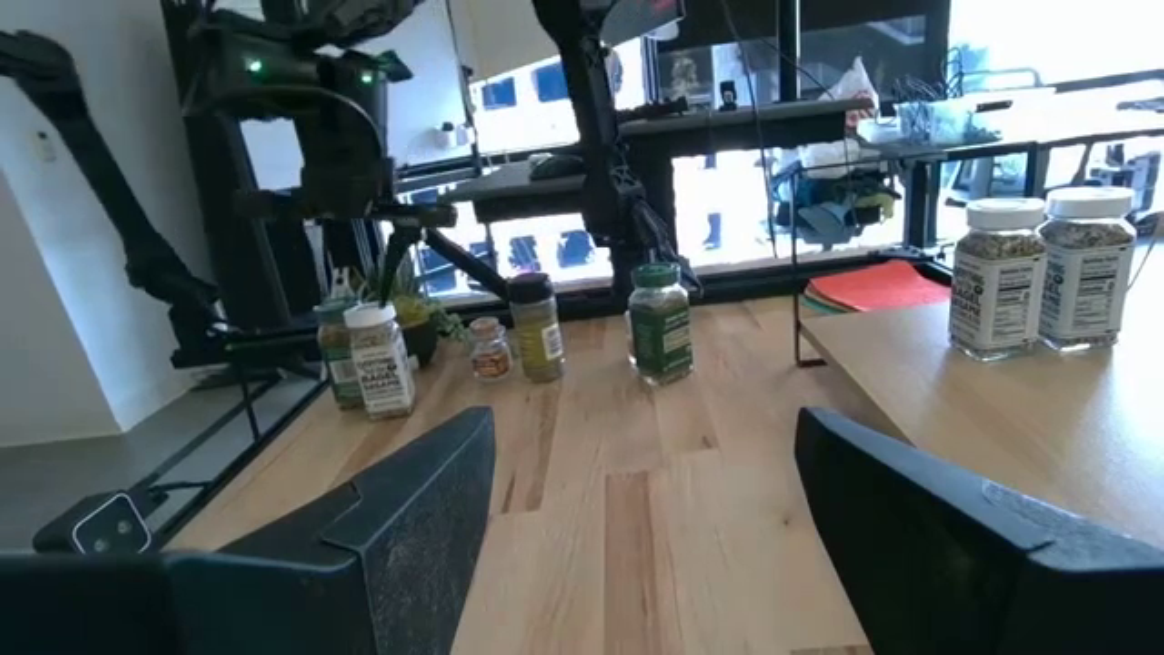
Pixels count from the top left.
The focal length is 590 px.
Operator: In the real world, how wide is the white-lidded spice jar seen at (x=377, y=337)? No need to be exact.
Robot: 5 cm
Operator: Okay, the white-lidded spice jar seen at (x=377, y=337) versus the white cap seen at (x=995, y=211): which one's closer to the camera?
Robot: the white cap
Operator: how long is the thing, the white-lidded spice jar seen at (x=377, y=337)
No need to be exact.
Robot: 11 cm
